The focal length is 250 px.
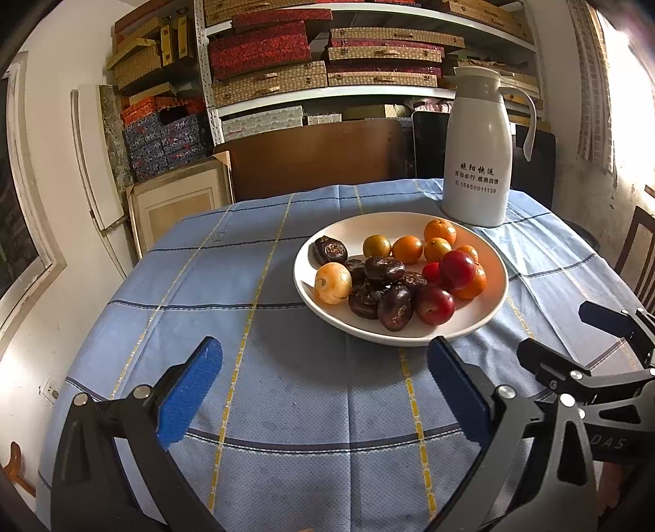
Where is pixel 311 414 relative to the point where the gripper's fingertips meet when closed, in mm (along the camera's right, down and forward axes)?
(-10, 82, 49)

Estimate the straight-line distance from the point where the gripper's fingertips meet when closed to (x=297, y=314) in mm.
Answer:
151

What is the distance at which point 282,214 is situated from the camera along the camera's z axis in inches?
20.43

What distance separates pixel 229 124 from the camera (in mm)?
1016

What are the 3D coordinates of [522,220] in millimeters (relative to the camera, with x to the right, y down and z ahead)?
(414, -102, 395)

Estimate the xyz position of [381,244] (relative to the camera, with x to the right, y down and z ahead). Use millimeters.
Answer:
(71, -31, 304)

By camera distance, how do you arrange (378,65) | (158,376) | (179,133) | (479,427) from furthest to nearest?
(179,133), (378,65), (158,376), (479,427)

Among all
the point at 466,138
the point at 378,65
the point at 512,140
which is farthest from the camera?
the point at 512,140

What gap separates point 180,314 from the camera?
29.3 centimetres

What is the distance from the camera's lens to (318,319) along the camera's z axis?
26.7cm

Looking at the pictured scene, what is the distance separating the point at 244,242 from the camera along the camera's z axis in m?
0.439

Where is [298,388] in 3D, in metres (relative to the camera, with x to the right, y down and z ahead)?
(-0.022, 0.104, 0.201)

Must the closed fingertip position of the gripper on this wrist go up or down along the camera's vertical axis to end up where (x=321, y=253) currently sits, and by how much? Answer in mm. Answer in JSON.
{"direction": "up", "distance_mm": 54}

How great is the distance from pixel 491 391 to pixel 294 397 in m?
0.168

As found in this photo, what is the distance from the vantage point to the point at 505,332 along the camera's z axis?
0.208 metres

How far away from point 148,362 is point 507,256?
19.93 inches

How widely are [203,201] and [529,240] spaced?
4.057 ft

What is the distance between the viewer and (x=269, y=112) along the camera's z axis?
1003 mm

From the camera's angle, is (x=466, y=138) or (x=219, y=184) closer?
(x=466, y=138)

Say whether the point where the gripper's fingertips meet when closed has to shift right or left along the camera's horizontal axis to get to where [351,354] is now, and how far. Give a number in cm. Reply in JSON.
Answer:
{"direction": "right", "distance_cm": 2.6}

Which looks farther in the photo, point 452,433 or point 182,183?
point 182,183

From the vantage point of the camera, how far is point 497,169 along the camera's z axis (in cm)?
33.2

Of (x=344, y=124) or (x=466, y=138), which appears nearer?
(x=466, y=138)

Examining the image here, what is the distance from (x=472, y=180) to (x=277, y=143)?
3.070 feet

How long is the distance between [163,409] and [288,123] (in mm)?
1230

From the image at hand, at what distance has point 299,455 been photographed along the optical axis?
150mm

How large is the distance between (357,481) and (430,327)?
0.505 ft
